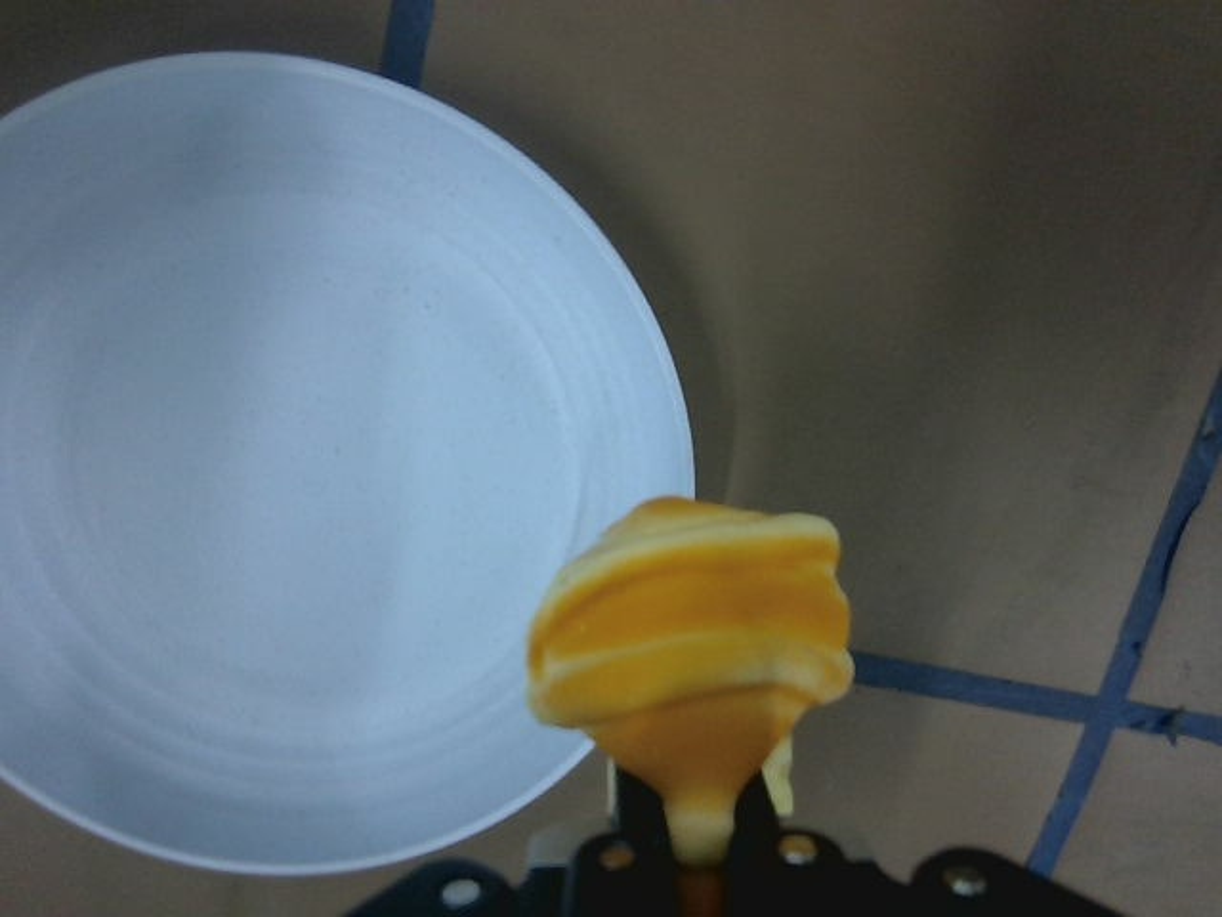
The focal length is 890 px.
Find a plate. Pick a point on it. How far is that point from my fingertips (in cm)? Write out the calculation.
Where the fingertips would meet: at (680, 778), depth ≈ 16.0 cm
Plate: at (337, 377), depth ≈ 22.9 cm
Forward = object depth − fingertip depth = 22.9 − 16.0 = 6.9 cm
Right of the fingertips ≈ -8.3 cm
Down from the fingertips ≈ -7.9 cm
Total distance = √(forward² + right² + down²) = √(6.9² + (-8.3)² + (-7.9)²) = 13.4 cm
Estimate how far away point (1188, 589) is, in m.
0.27
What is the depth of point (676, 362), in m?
0.24
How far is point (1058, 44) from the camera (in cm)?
22.8
